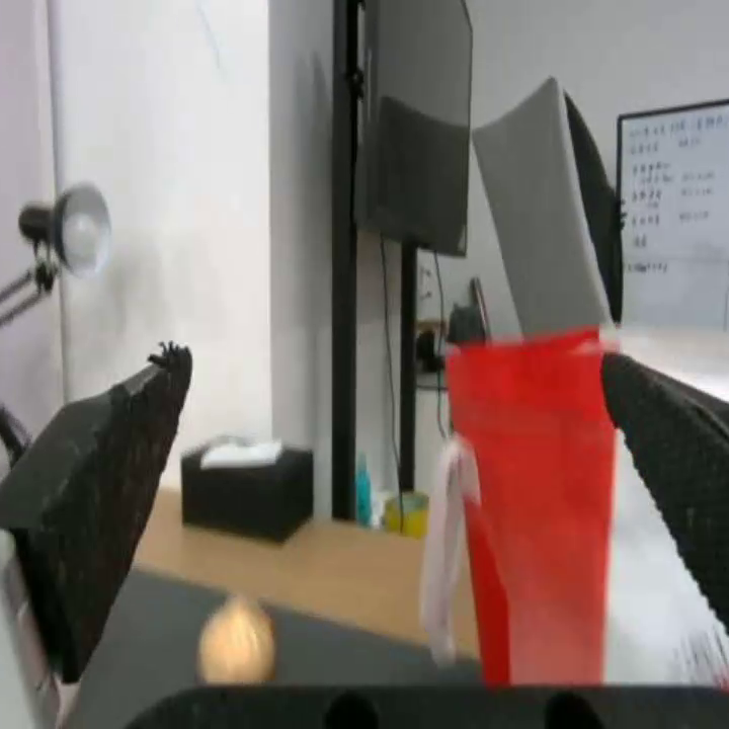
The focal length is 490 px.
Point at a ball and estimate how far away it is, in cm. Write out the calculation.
Pixel: (238, 639)
Edges: (199, 639), (274, 639)
Span in the image = 274 - 199 = 75 px
Physical span: about 7.6 cm
Distance = focal length * physical span / span in the image = 490 * 7.6 / 75 = 49.7 cm
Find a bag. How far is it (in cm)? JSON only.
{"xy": [529, 496], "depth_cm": 23.6}
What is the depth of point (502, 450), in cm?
25.2
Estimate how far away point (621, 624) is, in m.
0.199
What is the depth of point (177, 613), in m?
0.622
